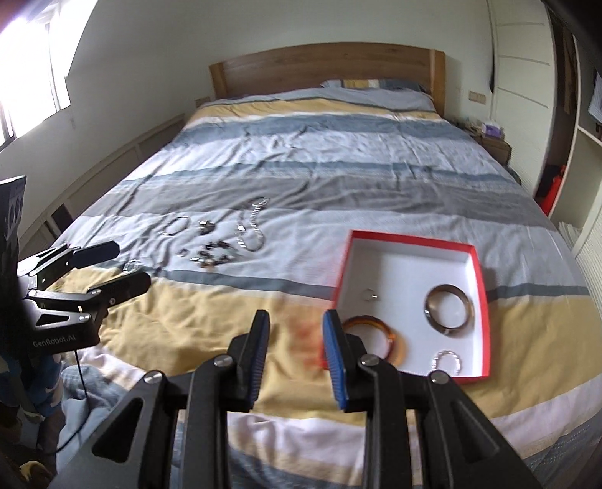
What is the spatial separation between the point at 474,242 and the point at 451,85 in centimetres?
176.0

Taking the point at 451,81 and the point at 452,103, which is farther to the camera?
the point at 452,103

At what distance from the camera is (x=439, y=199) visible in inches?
18.08

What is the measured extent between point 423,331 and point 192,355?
30.3 centimetres

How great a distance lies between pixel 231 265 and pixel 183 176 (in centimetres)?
51.9

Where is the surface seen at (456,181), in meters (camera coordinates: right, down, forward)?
(0.423, -0.177, 0.527)

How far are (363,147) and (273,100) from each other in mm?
945

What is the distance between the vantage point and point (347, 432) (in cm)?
17.4

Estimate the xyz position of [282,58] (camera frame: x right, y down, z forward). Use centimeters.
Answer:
(-12.8, -142.6, 138.2)

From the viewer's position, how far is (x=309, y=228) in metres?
0.433

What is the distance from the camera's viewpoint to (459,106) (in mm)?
1334

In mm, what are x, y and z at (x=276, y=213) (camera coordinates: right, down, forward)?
(-51, -65, 482)

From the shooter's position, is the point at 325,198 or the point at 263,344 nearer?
the point at 263,344

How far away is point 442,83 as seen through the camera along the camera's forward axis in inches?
47.39

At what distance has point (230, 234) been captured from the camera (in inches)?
17.60

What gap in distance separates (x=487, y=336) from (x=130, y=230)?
76.1cm

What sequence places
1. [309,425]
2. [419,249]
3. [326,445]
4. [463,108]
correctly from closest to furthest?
[326,445]
[309,425]
[419,249]
[463,108]

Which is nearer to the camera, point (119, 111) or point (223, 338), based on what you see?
point (223, 338)

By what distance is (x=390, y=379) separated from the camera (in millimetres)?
66

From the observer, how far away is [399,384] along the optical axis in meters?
0.062

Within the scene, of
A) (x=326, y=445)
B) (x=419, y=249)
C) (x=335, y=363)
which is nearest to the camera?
(x=335, y=363)

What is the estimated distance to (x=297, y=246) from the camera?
0.404 meters

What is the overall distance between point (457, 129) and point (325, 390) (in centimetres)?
124.3
